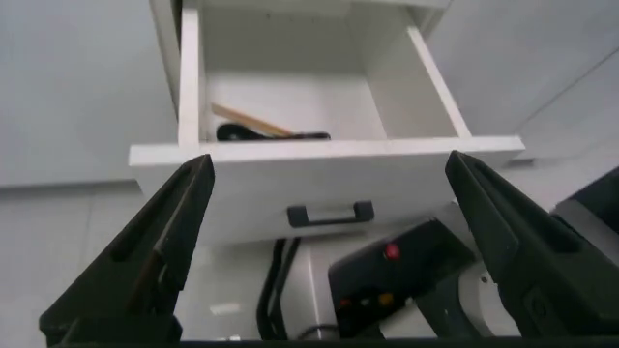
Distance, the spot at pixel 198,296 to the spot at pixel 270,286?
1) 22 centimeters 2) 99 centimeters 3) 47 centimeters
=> 1
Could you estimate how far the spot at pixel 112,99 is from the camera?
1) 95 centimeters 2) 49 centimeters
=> 2
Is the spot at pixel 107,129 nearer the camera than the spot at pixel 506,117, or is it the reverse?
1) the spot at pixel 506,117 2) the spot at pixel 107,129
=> 2
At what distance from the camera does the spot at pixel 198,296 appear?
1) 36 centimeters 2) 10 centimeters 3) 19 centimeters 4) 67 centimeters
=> 4
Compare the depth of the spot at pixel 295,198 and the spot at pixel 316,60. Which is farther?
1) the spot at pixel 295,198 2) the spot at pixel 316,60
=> 2
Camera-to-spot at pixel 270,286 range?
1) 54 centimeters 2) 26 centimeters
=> 1
